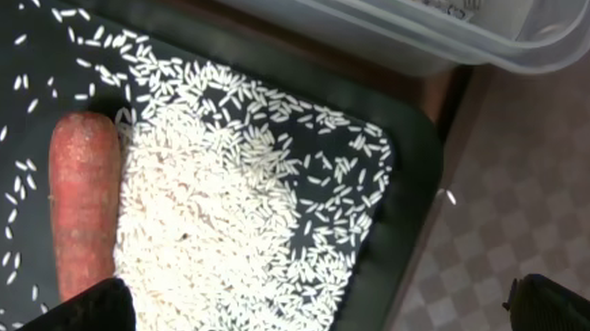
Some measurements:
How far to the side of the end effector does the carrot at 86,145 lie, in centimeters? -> left by 9.4 centimeters
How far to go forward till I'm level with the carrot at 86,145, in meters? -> 0.088 meters
